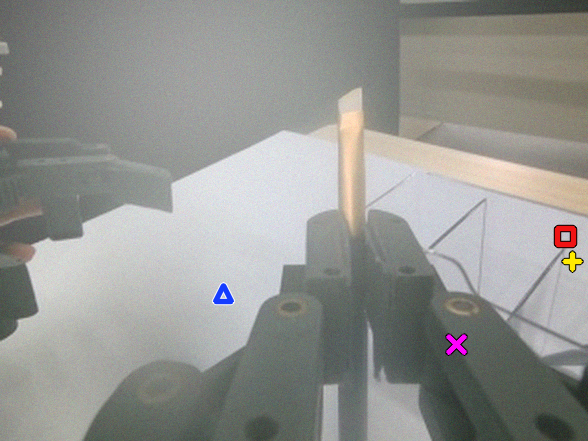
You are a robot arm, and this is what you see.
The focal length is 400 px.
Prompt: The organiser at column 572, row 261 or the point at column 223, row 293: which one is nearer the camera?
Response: organiser at column 572, row 261

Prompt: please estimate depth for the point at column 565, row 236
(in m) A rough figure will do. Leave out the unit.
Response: 0.18

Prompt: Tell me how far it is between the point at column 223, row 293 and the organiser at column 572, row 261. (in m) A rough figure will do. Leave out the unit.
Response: 0.24

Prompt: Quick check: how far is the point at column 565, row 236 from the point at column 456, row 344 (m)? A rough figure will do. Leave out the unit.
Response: 0.16

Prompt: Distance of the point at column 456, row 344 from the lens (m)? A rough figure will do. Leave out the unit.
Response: 0.06

